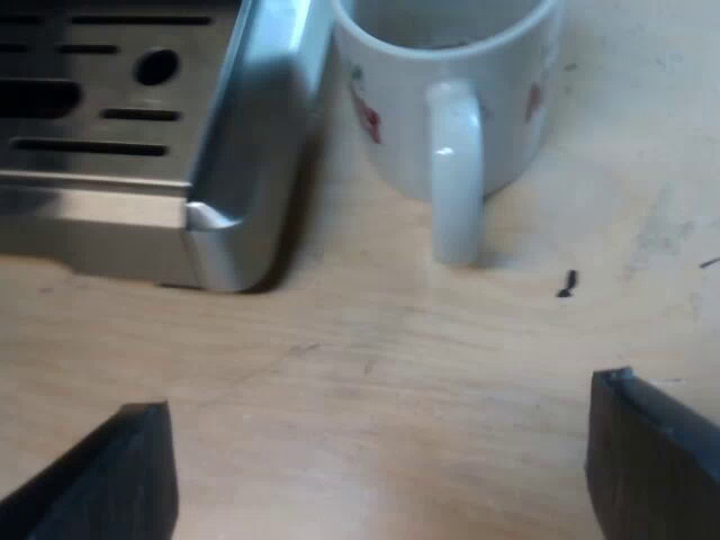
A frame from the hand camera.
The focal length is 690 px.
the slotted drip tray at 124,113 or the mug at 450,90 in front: The mug
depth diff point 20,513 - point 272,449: -19.1 cm
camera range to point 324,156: 31.9 cm
